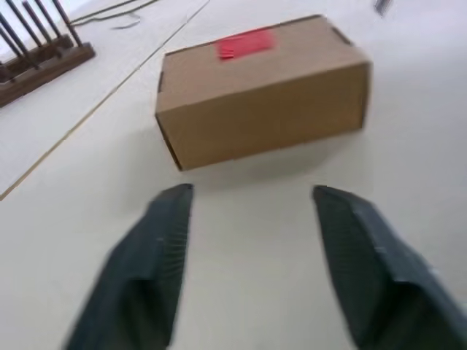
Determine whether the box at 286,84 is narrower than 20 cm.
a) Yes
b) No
a) Yes

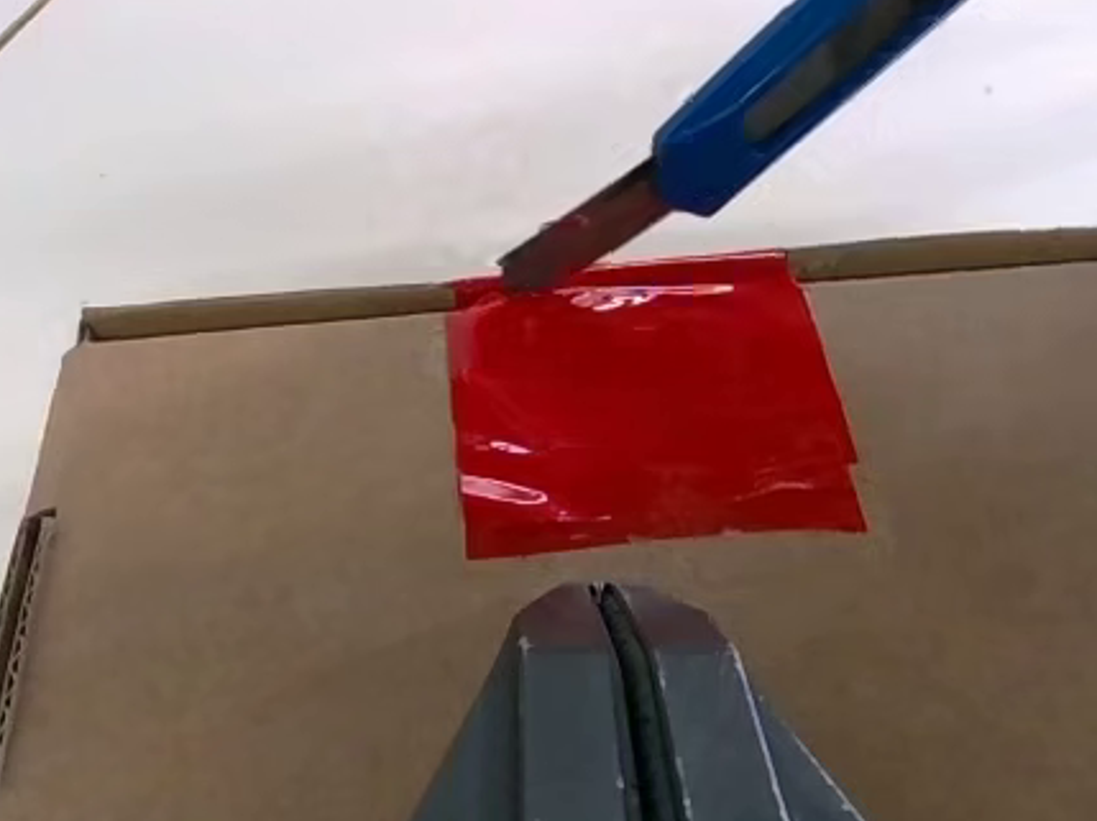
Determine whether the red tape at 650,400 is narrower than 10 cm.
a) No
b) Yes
b) Yes

